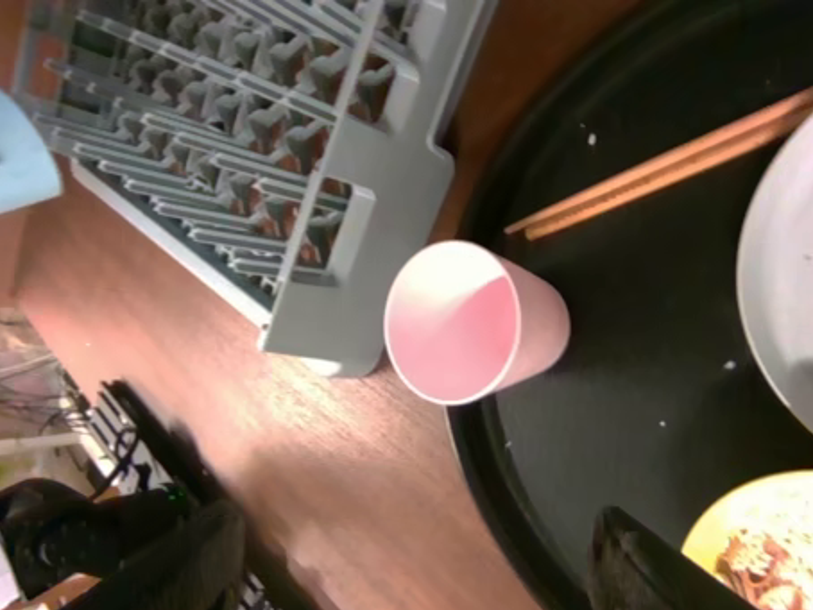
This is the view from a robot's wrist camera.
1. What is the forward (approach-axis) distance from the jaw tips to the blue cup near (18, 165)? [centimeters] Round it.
about 30 cm
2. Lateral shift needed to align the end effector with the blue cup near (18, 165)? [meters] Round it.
0.25 m left
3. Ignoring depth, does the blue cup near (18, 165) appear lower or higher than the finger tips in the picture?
higher
